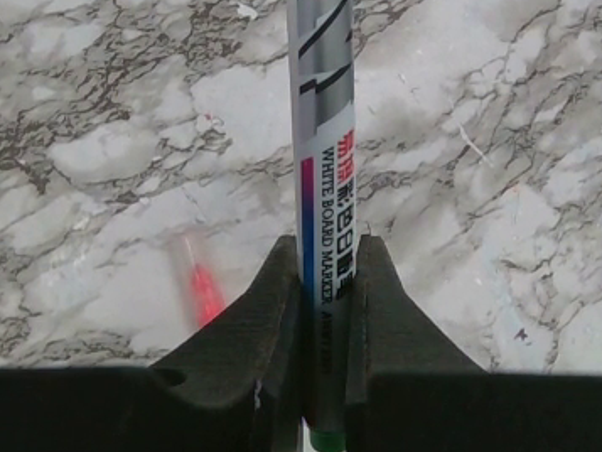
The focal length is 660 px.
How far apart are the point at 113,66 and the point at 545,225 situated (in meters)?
0.209

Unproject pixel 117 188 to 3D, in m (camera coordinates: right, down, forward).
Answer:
(-0.072, -0.016, 0.270)

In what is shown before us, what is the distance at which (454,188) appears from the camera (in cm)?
30.3

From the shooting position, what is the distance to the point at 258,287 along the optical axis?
4.47 inches

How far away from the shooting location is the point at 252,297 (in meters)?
0.108

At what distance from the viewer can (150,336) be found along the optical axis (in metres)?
0.272

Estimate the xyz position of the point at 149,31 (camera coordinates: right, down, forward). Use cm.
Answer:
(-6.2, -8.0, 27.3)

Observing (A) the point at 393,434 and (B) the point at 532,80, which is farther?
(B) the point at 532,80

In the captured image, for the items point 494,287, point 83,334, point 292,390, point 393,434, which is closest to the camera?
point 393,434

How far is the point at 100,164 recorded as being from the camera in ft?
0.880

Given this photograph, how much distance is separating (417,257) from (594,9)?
16.4cm

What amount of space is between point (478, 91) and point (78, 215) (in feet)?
0.608

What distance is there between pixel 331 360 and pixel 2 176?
19.1 centimetres

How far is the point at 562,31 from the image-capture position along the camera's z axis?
0.319 m

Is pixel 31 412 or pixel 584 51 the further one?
pixel 584 51

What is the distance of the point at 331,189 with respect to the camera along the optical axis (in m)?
0.105

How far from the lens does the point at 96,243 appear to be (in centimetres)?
26.7

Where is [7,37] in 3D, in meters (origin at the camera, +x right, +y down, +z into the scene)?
(-0.113, -0.073, 0.261)

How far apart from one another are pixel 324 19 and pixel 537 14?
262 mm

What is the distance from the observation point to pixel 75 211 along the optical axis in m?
0.266

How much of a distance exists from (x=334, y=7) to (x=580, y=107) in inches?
10.55

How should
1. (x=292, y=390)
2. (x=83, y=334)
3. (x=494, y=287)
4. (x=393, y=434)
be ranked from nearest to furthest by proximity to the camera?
(x=393, y=434) < (x=292, y=390) < (x=83, y=334) < (x=494, y=287)

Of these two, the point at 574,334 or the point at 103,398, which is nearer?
the point at 103,398
